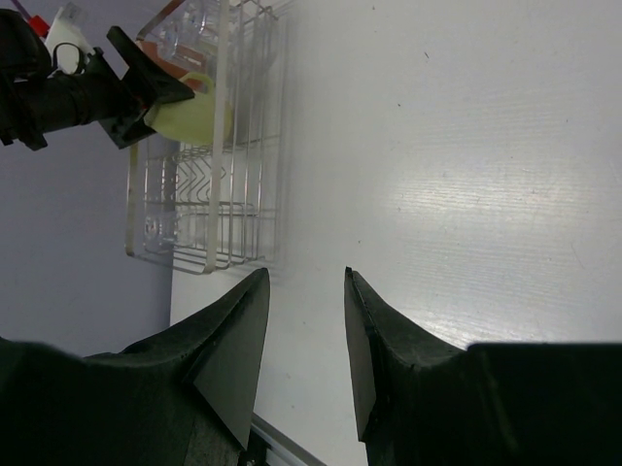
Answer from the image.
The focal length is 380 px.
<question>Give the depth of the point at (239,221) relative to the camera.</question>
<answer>From the lens, the point at (239,221) is about 0.620 metres away.</answer>
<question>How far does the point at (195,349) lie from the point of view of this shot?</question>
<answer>By my estimate, the point at (195,349) is 0.073 metres from the camera.</answer>
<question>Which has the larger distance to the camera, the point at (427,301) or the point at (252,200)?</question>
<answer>Between the point at (427,301) and the point at (252,200), the one lying at greater depth is the point at (252,200).</answer>
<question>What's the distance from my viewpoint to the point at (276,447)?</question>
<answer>The point at (276,447) appears at a camera distance of 0.535 metres.</answer>
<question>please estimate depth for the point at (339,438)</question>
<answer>Relative to the camera, the point at (339,438) sits at a depth of 0.454 metres.</answer>
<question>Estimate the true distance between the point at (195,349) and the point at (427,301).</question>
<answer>In the real scene, the point at (195,349) and the point at (427,301) are separated by 0.335 metres, point to point.</answer>
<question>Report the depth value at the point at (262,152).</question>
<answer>The distance from the camera to the point at (262,152) comes out to 0.582 metres.</answer>
